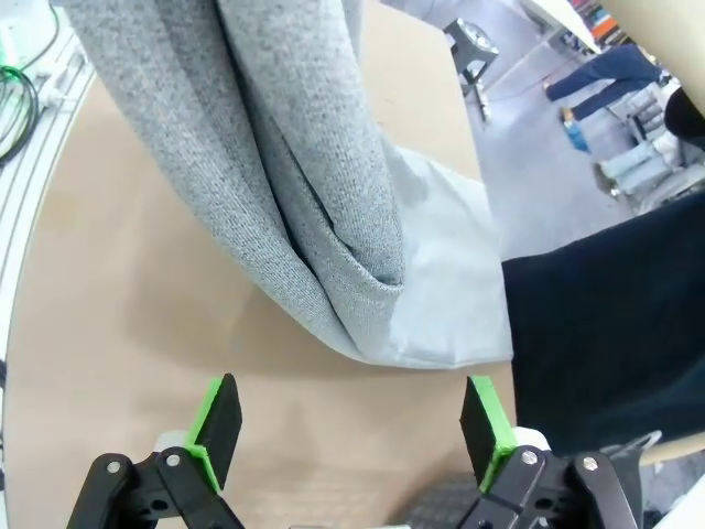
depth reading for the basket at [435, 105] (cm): not in the image
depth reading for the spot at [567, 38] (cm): 349.2
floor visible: yep
